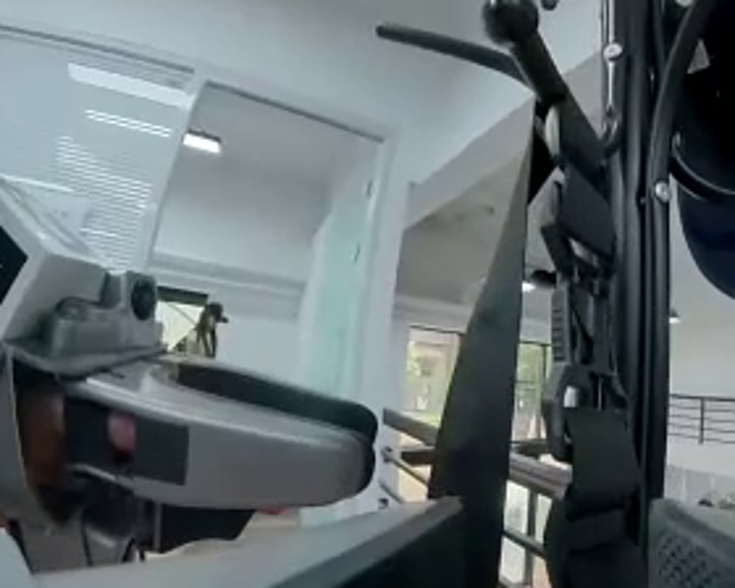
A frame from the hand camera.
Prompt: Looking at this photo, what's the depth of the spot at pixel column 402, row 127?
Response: about 200.4 cm

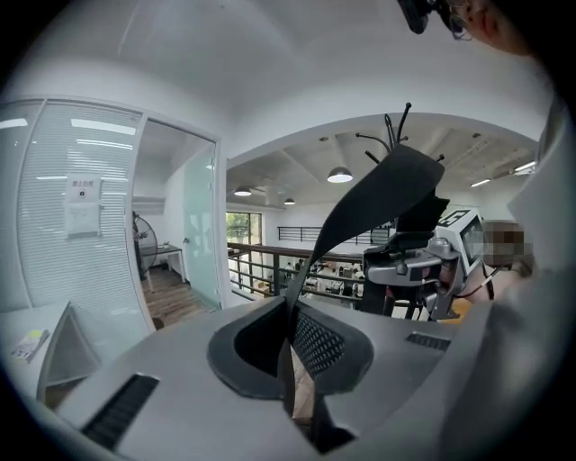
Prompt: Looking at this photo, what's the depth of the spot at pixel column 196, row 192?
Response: about 170.1 cm

